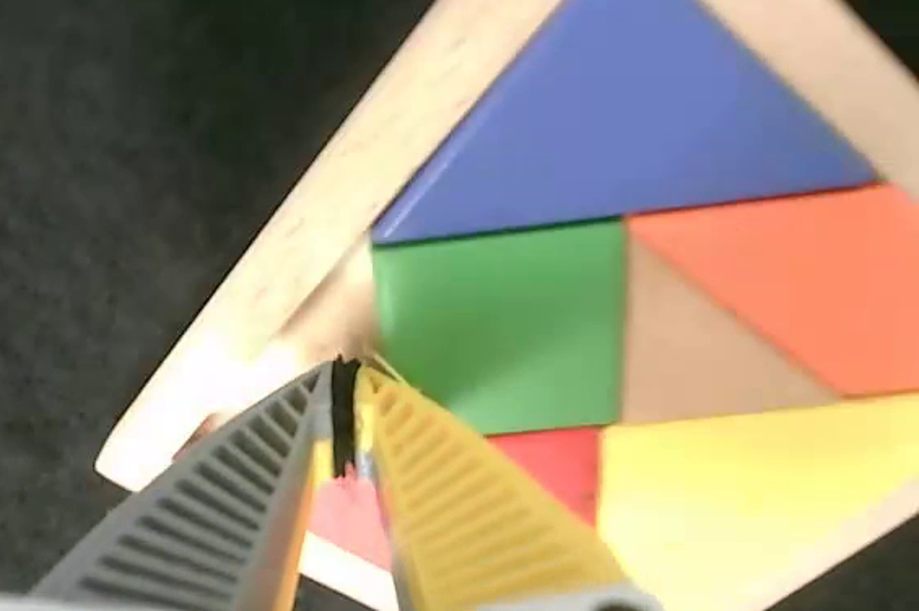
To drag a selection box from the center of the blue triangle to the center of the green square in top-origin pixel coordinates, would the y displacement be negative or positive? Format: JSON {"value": "positive"}
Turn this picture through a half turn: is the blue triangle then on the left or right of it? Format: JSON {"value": "left"}
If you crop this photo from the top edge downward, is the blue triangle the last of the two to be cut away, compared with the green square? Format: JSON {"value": "no"}
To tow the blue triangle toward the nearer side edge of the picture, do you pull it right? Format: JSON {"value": "yes"}
